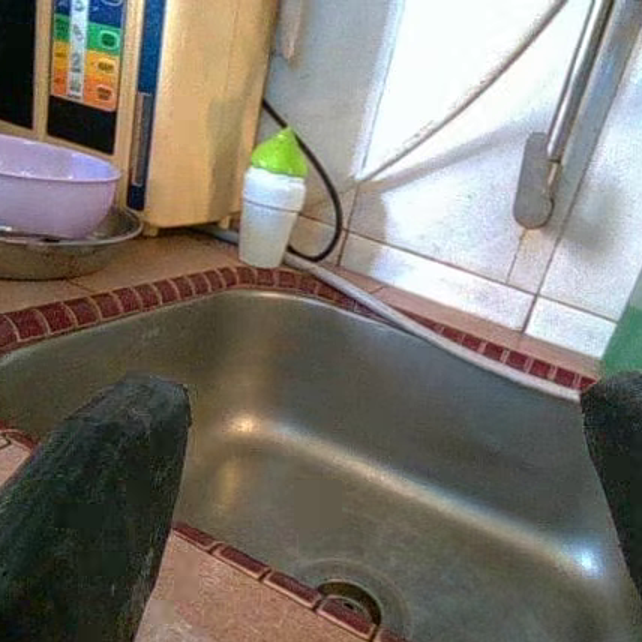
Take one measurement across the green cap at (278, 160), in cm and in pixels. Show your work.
Actual size ≈ 3.7 cm
Edges: (262, 169), (301, 149)
Size in pixels = √((301 − 262)² + (169 − 149)²) = 44 px
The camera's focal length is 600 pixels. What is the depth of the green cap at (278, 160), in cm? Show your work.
Depth = focal length × actual size ÷ size in pixels = 600 × 3.7 ÷ 44 = 50.5 cm
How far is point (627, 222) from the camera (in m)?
0.489
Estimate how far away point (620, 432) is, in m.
0.089
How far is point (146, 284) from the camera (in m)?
0.413
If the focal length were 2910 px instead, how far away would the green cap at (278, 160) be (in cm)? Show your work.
Depth = focal length × actual size ÷ size in pixels = 2910 × 3.7 ÷ 44 = 244.7 cm
